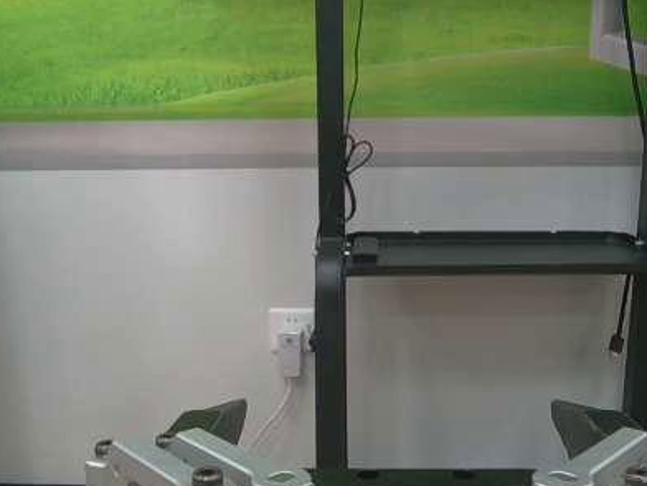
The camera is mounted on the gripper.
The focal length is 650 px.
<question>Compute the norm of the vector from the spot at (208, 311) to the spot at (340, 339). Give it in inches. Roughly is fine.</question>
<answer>About 15 inches apart.</answer>
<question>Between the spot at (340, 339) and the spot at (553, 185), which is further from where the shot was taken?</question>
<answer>That's the spot at (553, 185).</answer>
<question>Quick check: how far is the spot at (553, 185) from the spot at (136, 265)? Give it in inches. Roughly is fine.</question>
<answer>It comes to 30 inches.</answer>
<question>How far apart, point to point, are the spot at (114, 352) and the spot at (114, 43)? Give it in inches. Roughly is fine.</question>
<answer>Around 22 inches.</answer>
